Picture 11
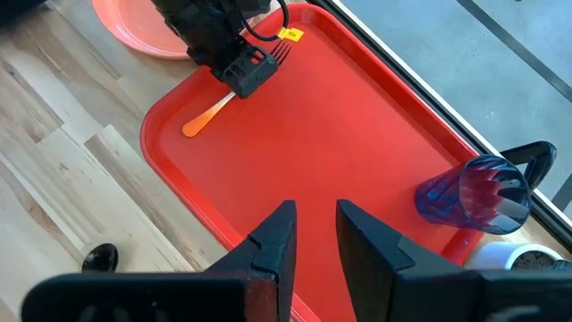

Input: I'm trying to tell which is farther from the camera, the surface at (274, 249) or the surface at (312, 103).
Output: the surface at (312, 103)
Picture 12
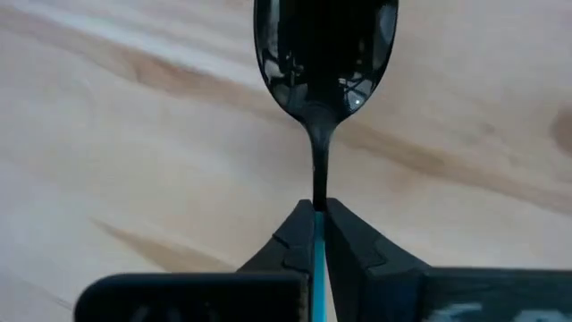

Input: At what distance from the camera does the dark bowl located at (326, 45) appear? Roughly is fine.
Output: 9cm
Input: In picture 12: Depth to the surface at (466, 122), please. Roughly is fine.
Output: 12cm
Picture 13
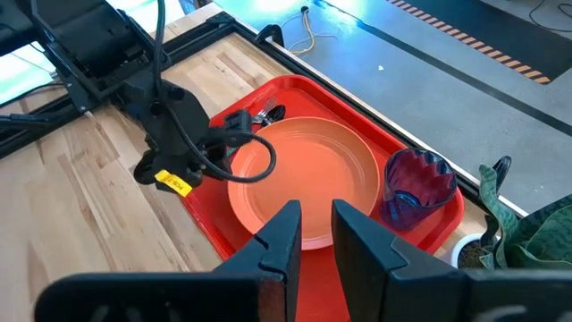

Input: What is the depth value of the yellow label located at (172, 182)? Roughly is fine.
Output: 34cm
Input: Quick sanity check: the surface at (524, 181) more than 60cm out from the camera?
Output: yes
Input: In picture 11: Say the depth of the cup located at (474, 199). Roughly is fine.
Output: 38cm
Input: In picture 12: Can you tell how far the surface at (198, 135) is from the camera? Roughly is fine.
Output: 14cm
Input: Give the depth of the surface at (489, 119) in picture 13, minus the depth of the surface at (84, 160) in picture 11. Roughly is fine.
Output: 121cm
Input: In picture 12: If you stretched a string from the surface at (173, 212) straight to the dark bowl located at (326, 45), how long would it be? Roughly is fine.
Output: 12cm
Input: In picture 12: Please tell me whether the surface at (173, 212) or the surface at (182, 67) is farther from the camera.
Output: the surface at (173, 212)
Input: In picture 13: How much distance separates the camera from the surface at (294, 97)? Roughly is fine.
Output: 63cm
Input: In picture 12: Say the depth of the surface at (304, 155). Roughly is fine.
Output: 13cm
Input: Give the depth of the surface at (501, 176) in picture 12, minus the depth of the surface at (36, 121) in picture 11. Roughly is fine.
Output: -28cm
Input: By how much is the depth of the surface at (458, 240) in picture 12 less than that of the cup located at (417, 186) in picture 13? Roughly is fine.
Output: 30cm
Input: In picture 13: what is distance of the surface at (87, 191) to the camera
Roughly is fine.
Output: 55cm
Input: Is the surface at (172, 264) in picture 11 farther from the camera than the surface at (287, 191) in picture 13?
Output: no
